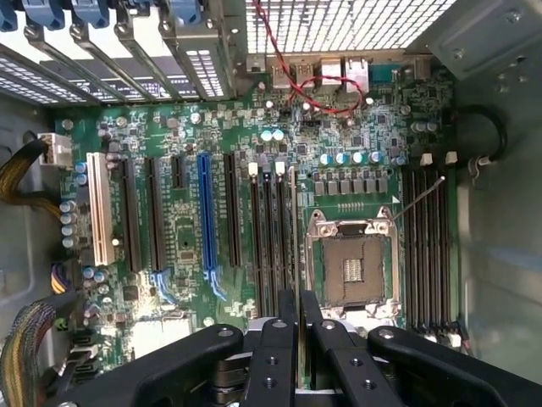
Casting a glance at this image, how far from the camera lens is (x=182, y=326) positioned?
0.272 metres

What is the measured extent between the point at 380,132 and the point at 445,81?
7.1cm

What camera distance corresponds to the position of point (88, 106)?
0.263 m

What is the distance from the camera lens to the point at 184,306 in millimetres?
274

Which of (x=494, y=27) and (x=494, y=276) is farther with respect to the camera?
(x=494, y=276)

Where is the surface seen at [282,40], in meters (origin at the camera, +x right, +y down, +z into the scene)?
(0.008, -0.105, 0.209)

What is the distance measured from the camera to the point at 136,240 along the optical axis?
26.7 cm

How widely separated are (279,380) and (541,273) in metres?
0.205

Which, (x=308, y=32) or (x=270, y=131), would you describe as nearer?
(x=308, y=32)

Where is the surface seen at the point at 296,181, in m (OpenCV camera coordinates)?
(0.021, -0.021, 0.270)

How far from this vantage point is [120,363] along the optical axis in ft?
0.898

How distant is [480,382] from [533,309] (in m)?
0.177

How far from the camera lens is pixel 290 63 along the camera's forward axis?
0.813 ft

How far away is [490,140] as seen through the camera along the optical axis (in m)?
0.237

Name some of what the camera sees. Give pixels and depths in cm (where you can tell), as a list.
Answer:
- CPU socket (351, 267): 27.7 cm
- ram (292, 229)

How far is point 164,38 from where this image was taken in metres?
0.158

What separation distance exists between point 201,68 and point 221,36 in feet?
0.123

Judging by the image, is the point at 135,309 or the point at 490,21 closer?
the point at 490,21
